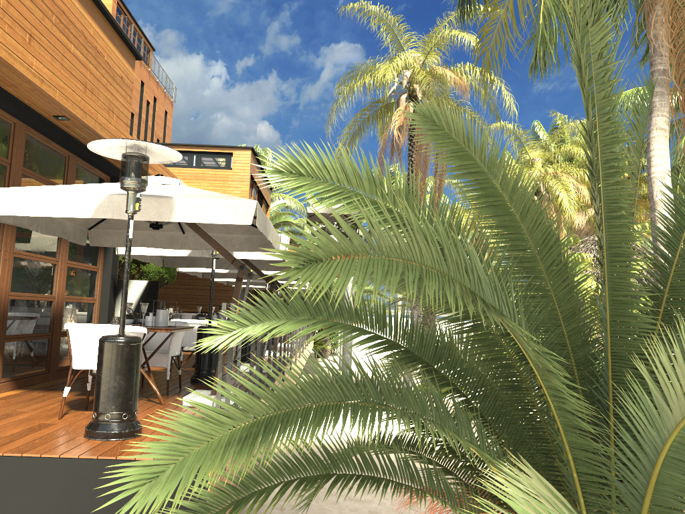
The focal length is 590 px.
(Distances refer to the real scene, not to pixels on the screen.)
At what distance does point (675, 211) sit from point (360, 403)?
2.07 meters

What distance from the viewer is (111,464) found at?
3.72 meters

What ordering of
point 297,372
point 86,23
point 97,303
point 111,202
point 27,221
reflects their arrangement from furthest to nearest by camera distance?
point 97,303, point 86,23, point 27,221, point 111,202, point 297,372

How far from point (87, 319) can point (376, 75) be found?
45.4ft

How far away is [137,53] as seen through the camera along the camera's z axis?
30.2ft

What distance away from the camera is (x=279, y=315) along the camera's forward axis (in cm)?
396

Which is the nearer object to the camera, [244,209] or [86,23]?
[244,209]

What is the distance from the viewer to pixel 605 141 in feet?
8.67

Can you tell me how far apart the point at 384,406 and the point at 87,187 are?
3.93m

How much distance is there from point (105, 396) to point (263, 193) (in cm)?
2312

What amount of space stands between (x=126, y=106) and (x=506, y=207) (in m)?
6.93

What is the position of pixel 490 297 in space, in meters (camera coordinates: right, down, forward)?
(0.68, 0.24, 2.70)

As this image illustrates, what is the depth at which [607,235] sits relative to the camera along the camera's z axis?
2.94 m

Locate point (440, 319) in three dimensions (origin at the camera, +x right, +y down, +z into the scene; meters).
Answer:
(0.71, 0.53, 4.28)

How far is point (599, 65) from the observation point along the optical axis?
2.35m

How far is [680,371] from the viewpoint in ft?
7.40

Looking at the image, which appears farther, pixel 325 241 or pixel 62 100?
pixel 62 100

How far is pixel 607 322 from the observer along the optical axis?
311 cm

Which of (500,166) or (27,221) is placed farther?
(27,221)

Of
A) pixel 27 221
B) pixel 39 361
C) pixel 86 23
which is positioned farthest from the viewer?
pixel 86 23

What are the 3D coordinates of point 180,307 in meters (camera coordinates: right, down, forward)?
(-5.98, 2.28, 21.85)

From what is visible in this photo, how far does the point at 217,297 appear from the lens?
71.9 feet

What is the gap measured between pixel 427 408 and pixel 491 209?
5.24 feet
